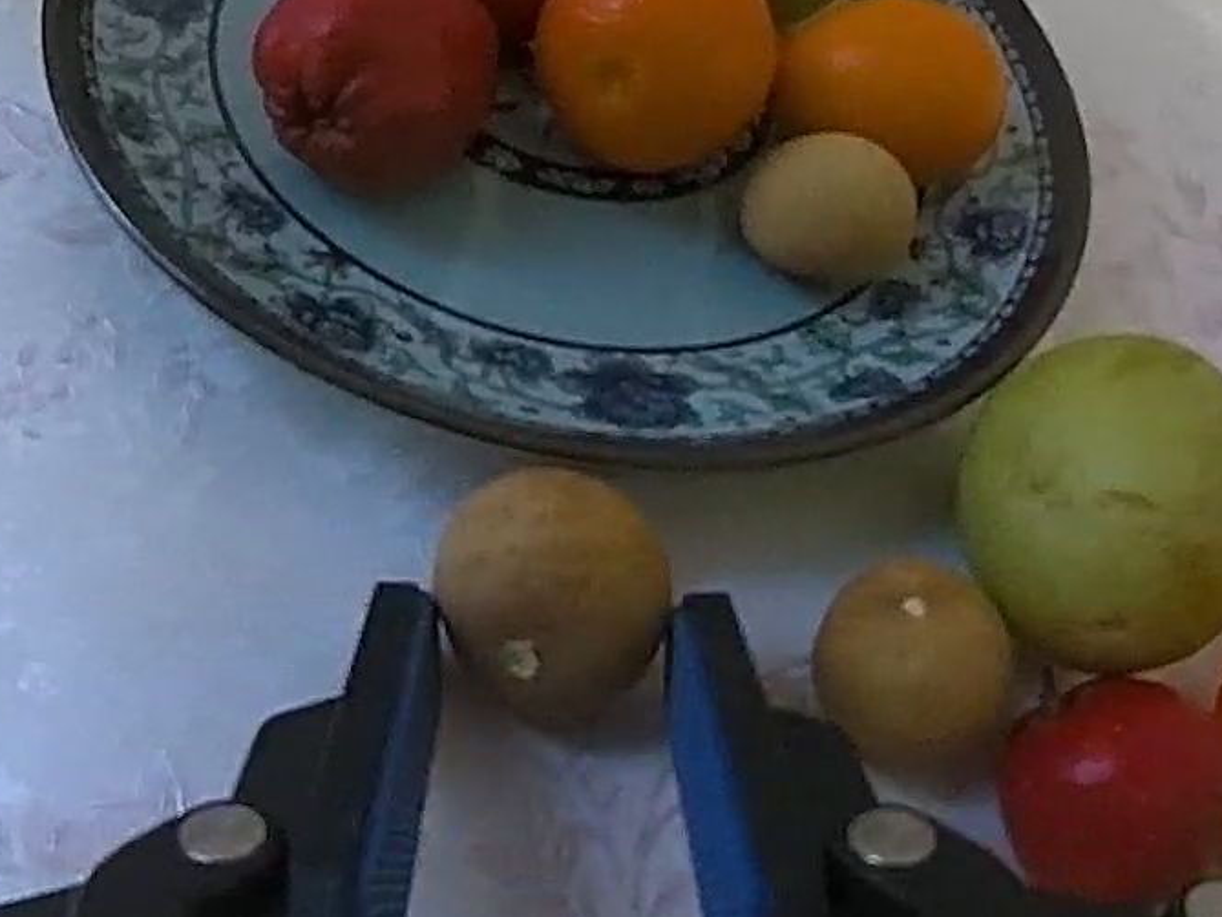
Is the green fruit at x=1109, y=508 or the small brown round fruit at x=550, y=574 wider in reality? green fruit
which direction does the green fruit at x=1109, y=508 need to be dragged to reach the orange at x=653, y=30, right or left? left
To get the blue-patterned plate at x=550, y=302 onto the small brown round fruit at x=550, y=574, is the required image direction down or up? down
To bring the green fruit at x=1109, y=508 to the blue-patterned plate at x=550, y=302, should the robot move it toward the left or the right side of the image? left
From the small brown round fruit at x=550, y=574 to the orange at x=653, y=30: what is the 3D move in camera-relative left/right, up/down and forward/back? Measure in inches. Round it. 1 right, 3 up, 1 forward
can you tell me if the blue-patterned plate at x=550, y=302 is down or up from the green fruit at x=1109, y=508 in the picture? up
